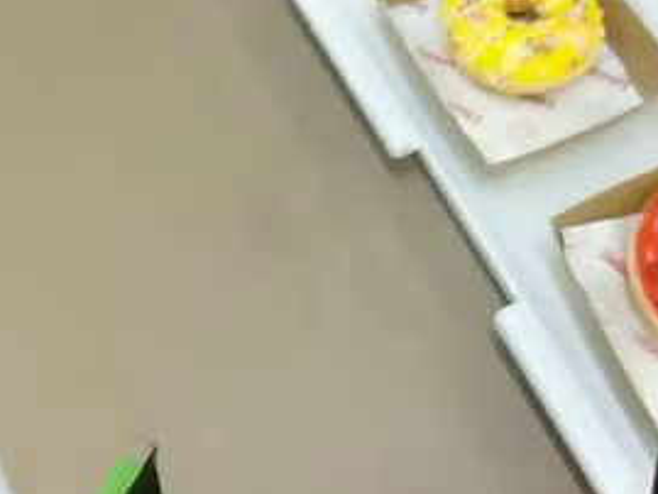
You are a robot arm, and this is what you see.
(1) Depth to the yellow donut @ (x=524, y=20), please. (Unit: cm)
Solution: 49.9 cm
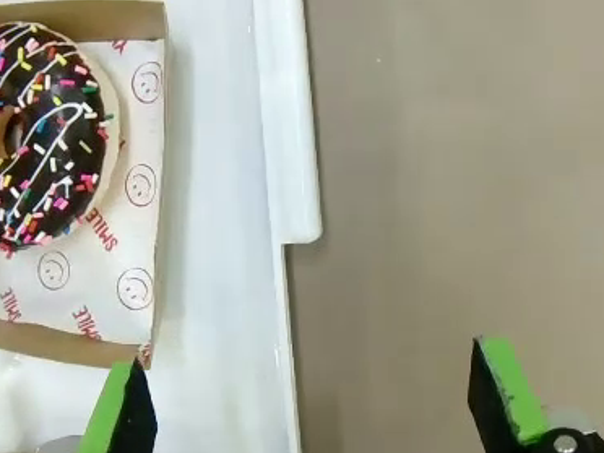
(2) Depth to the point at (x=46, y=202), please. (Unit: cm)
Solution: 21.2 cm
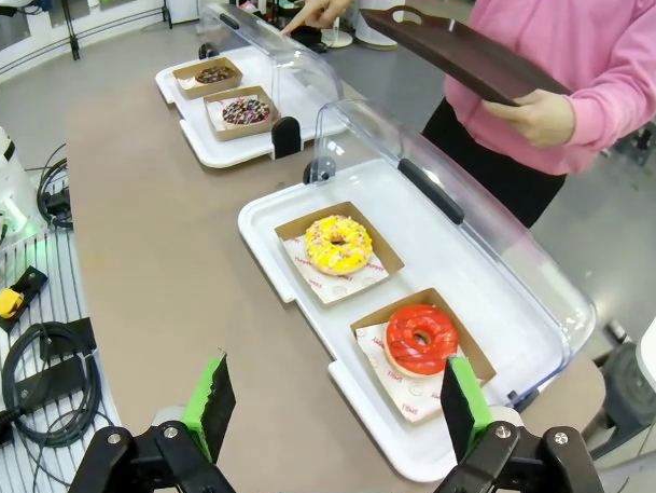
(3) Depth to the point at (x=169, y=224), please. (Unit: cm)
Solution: 58.2 cm
